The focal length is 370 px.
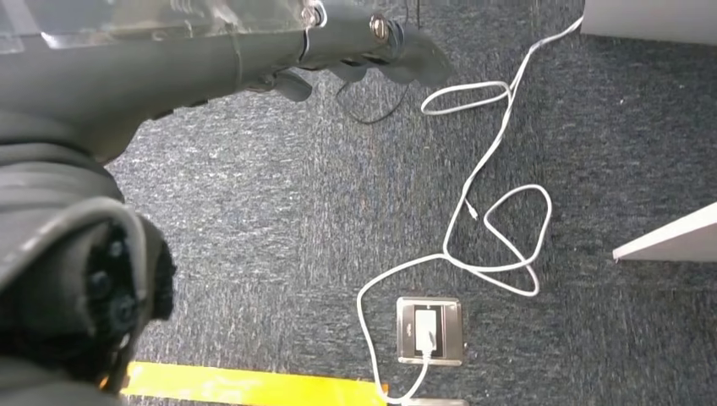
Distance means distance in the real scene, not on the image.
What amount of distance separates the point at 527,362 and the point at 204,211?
2.480 ft

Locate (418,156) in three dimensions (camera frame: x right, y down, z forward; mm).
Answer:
(132, -96, 816)

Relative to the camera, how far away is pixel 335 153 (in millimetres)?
846

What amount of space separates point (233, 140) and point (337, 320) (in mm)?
494

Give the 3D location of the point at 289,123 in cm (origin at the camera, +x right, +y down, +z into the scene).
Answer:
(-16.8, -18.4, 88.4)

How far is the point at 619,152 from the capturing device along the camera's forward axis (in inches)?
29.70

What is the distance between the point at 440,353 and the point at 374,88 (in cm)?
60.3

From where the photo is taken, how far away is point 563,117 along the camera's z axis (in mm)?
794

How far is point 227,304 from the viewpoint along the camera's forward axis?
794 mm

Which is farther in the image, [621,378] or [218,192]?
[218,192]

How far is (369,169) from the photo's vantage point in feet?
2.70

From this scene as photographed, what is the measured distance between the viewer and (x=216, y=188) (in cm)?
86.9

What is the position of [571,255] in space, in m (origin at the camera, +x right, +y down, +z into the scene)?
(0.420, 0.109, 0.715)

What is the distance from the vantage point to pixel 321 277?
0.78 m

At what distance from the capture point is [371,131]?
0.85 metres

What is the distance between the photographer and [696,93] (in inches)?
29.98

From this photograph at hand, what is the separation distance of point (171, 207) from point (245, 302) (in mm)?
303

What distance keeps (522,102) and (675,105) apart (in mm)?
308

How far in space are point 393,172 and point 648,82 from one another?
588mm
